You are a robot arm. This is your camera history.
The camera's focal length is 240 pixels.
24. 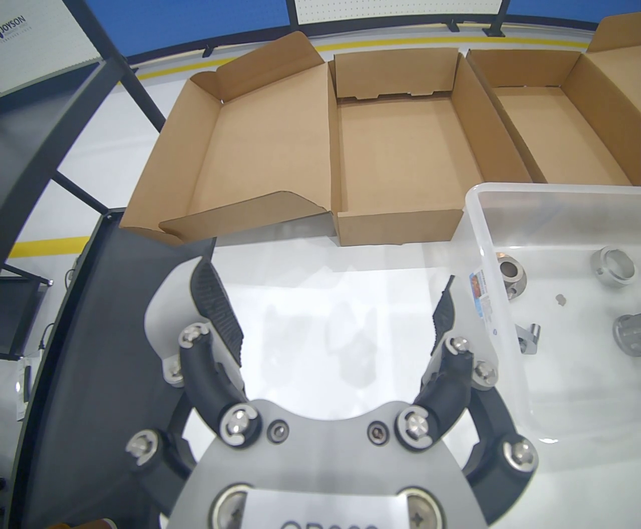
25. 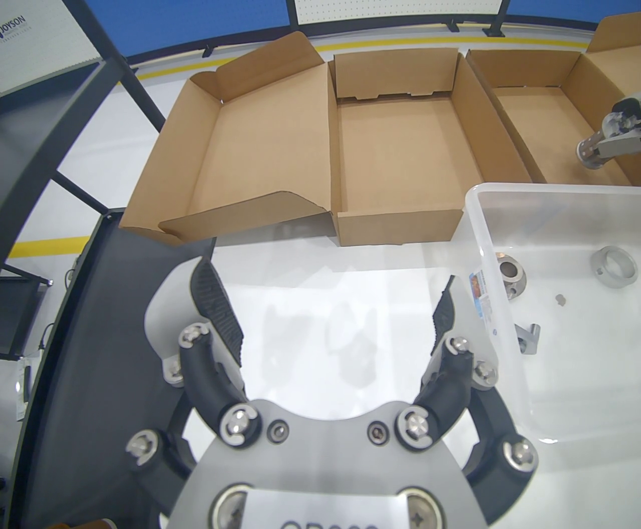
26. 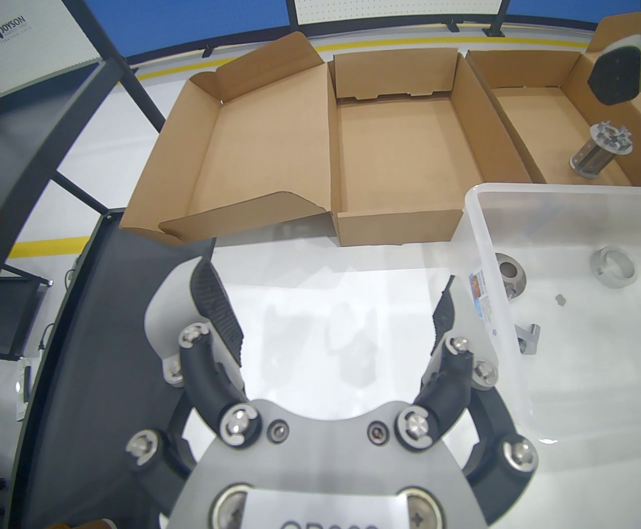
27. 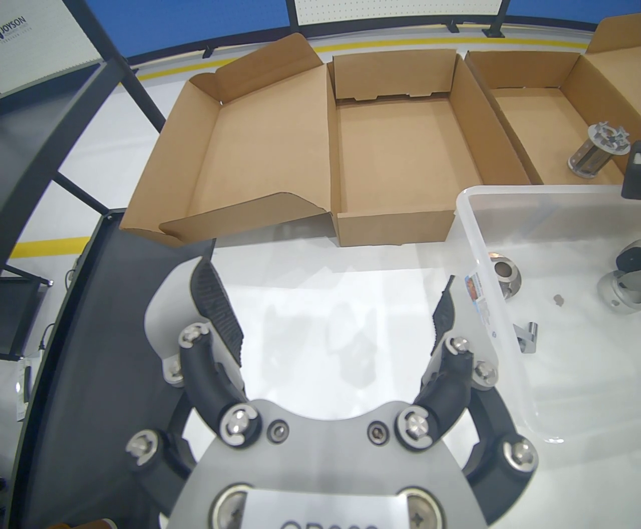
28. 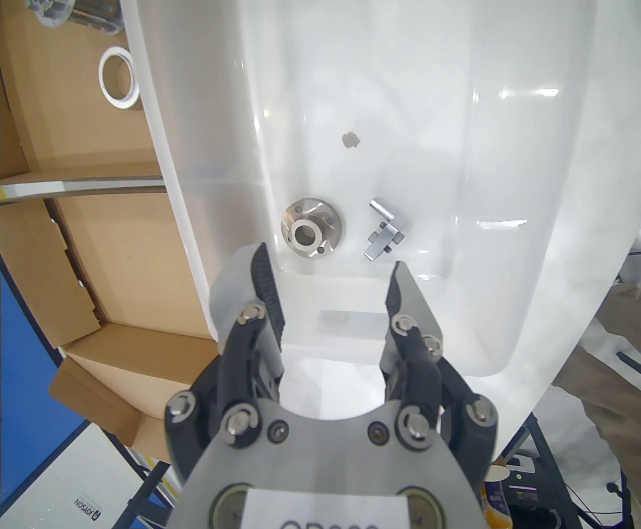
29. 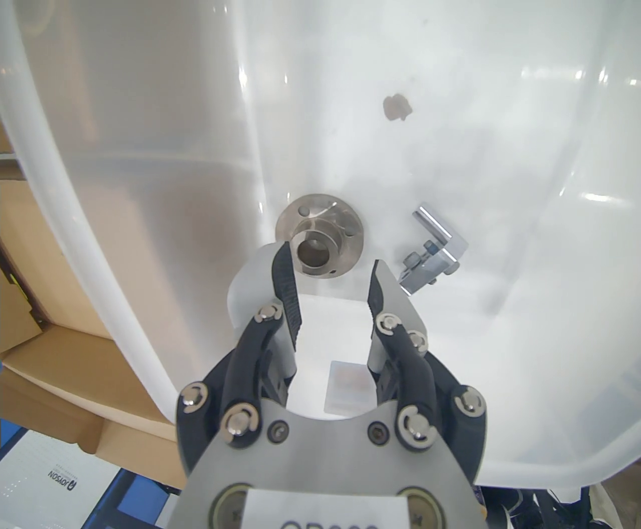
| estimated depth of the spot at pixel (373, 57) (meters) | 0.102 |
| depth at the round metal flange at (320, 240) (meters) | 0.133 |
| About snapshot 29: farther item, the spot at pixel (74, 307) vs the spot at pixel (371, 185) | spot at pixel (74, 307) |
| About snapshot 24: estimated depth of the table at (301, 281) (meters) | 0.290 |
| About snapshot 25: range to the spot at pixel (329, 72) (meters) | 0.368 |
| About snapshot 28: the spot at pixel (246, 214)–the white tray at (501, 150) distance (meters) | 0.190 |
